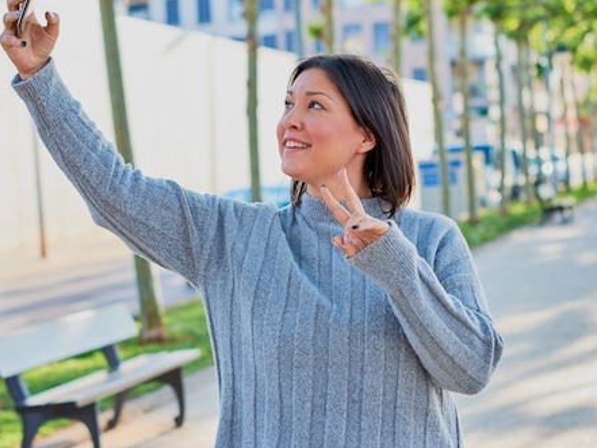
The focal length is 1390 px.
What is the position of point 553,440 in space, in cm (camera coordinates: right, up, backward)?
(145, -124, -792)

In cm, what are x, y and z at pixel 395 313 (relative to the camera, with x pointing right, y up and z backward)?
(17, -16, -247)

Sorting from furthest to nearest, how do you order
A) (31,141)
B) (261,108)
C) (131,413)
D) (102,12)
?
(261,108) → (31,141) → (102,12) → (131,413)

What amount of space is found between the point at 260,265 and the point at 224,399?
0.91 feet

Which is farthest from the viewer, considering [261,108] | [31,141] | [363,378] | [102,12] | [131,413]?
[261,108]

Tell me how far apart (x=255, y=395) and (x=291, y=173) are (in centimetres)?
43

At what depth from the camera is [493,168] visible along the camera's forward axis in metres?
46.5

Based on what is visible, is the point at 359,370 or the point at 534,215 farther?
the point at 534,215

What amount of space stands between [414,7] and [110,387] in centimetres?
2219

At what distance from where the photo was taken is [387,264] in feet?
7.80

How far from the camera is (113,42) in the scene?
13038 millimetres

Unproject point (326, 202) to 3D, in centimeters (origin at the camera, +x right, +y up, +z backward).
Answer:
(5, 4, -248)

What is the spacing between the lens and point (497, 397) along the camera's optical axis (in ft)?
31.1

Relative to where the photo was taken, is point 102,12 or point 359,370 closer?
point 359,370

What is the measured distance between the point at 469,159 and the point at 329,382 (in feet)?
92.6

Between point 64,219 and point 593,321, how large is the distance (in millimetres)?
19631

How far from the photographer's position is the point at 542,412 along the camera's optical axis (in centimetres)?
881

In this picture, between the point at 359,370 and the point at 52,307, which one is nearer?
the point at 359,370

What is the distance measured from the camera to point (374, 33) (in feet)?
249

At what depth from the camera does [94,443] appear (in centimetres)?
806

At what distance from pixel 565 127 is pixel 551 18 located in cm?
765

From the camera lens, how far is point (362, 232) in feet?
7.80

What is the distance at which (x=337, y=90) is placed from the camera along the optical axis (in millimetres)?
2722
